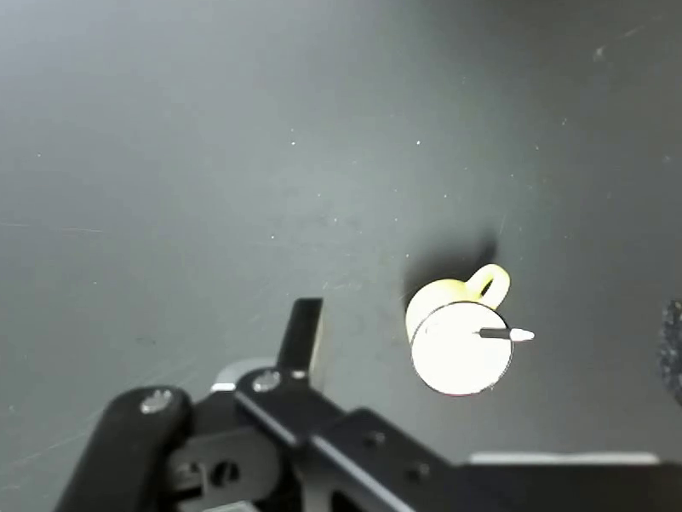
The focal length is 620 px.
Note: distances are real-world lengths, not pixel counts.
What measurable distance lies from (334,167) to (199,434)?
51.0 centimetres

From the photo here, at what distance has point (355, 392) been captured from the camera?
0.675 meters

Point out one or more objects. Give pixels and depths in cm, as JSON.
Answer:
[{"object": "white-tipped black pen", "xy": [501, 334], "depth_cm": 56.6}]

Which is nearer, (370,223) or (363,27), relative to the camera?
(363,27)

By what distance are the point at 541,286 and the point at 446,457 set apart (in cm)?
22.2

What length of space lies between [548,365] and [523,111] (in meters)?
0.275

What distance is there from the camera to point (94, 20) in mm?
571

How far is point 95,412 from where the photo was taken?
2.225ft

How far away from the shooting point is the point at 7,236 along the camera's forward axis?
625 millimetres

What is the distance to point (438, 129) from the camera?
59.9 centimetres

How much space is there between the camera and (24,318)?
649 mm

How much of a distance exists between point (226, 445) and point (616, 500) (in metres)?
0.065

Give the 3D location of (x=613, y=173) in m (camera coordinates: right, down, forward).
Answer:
(0.274, -0.083, 0.611)

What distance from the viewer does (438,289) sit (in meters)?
0.613

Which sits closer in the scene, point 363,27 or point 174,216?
point 363,27

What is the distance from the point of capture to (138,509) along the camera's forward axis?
0.282ft

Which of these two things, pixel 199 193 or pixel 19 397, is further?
pixel 19 397

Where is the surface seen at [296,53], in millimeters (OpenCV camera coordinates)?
(-40, -188, 580)
